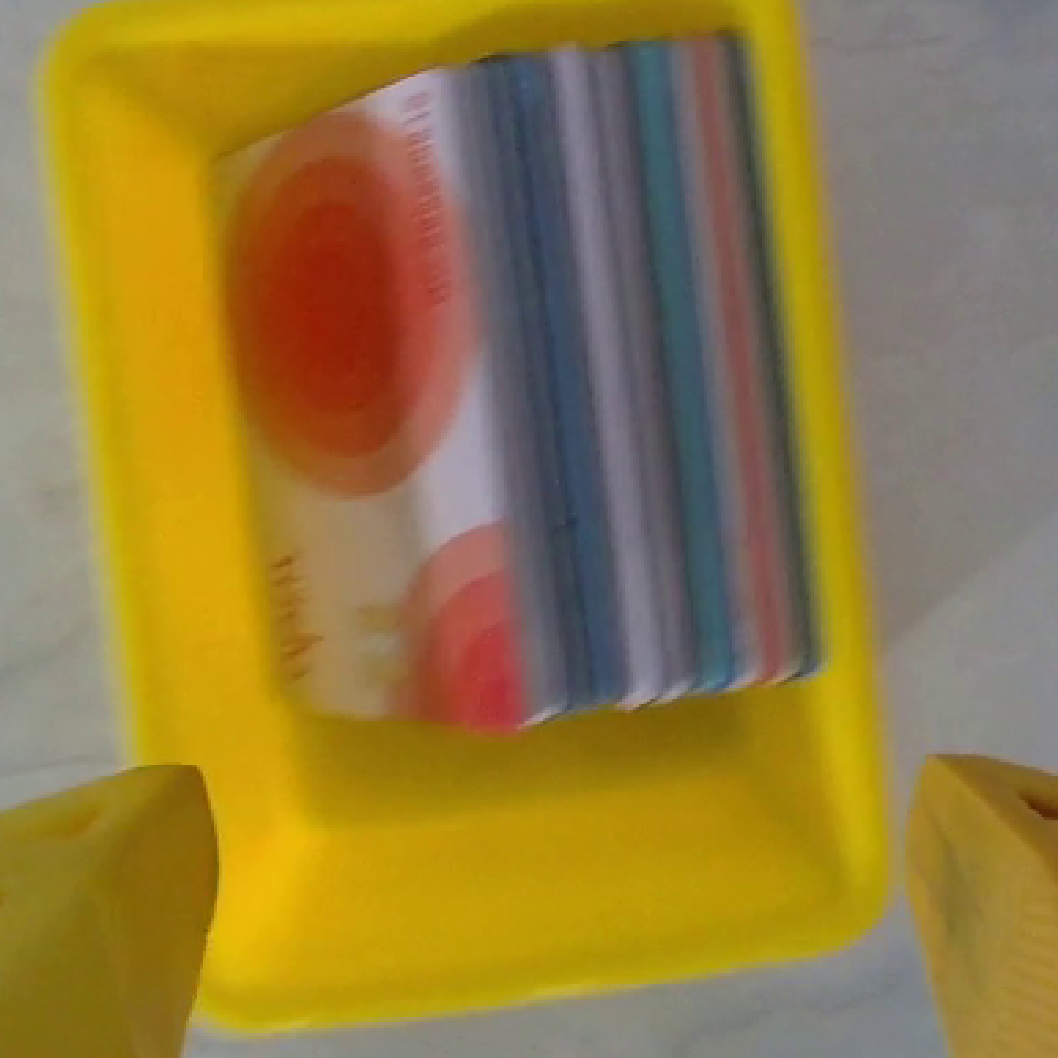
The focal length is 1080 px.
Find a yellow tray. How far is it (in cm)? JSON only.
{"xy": [417, 872], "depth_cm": 16.0}
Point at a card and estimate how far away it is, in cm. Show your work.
Location: (653, 83)
Opposite edges: (650, 43), (719, 689)
Size in pixels = sqrt((719 - 650)^2 + (689 - 43)^2) = 650 px
Physical size: about 8.3 cm
Depth = focal length * physical size / size in pixels = 1080 * 8.3 / 650 = 13.8 cm
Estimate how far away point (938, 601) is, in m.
0.180
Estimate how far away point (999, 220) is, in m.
0.177
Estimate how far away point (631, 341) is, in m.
0.136
